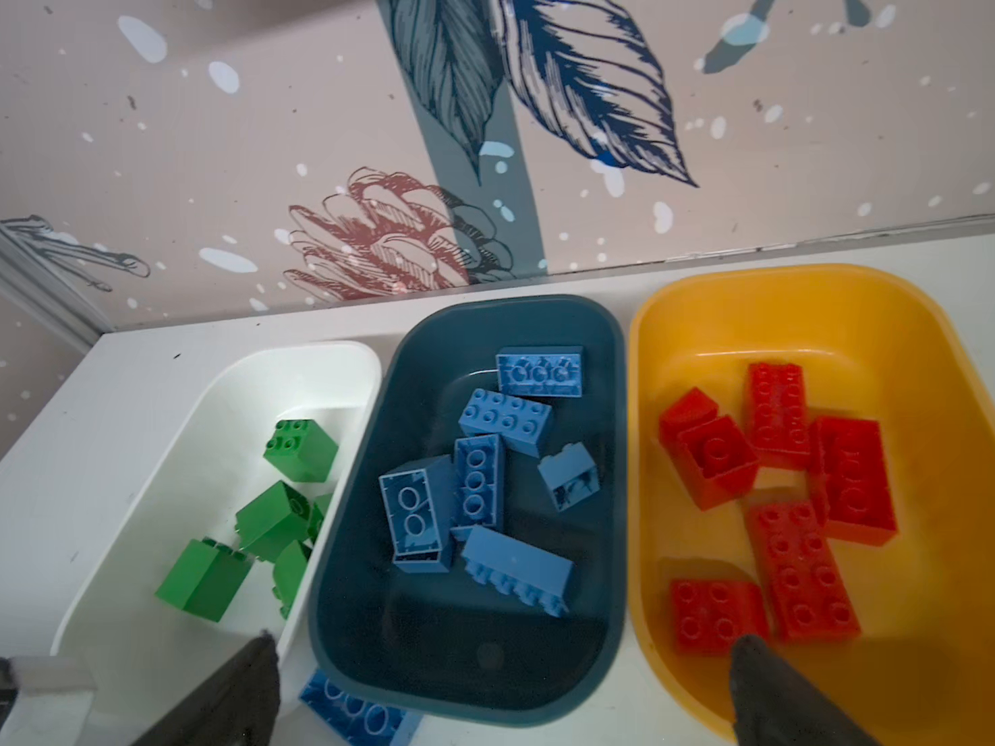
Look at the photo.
In OpenGL-style texture coordinates with v = 0 at the bottom of the image, which has the greater v, the blue lego @ x=374, y=726 or the green lego @ x=204, y=580?
the green lego
I want to add a text label beside the green lego @ x=204, y=580 on its side away from the gripper. Should it go to the right or left of the green lego @ x=204, y=580?
left
Suppose a light puff of air blows the green lego @ x=204, y=580 slightly toward the camera's right. Do the green lego @ x=204, y=580 and the blue lego @ x=374, y=726 end up closer together or further apart?
closer together
Would the yellow plastic tub @ x=981, y=678 sit on the left once the photo is rotated through 180 degrees?
yes
